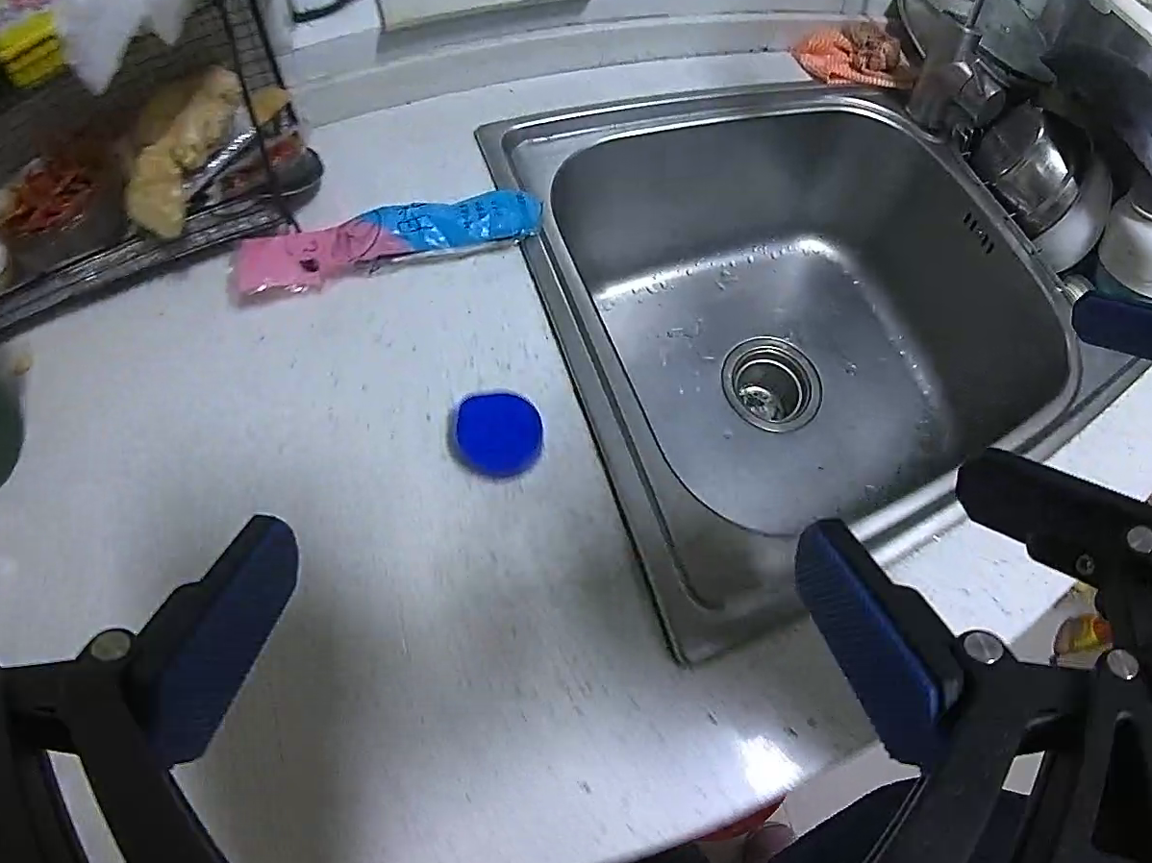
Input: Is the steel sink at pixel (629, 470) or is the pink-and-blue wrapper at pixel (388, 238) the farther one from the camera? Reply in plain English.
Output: Comparing how far the steel sink at pixel (629, 470) and the pink-and-blue wrapper at pixel (388, 238) are from the camera, the farther is the pink-and-blue wrapper.
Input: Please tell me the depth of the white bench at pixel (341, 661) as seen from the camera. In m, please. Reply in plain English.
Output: The white bench at pixel (341, 661) appears at a camera distance of 0.239 metres.
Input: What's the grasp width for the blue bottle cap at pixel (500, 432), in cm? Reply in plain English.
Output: The physical width of the blue bottle cap at pixel (500, 432) comes out to 4.8 centimetres.
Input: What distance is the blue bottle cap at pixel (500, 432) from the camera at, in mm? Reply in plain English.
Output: The blue bottle cap at pixel (500, 432) is at a depth of 286 millimetres.
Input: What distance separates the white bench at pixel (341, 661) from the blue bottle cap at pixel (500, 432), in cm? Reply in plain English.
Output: The white bench at pixel (341, 661) and the blue bottle cap at pixel (500, 432) are 13.8 centimetres apart.
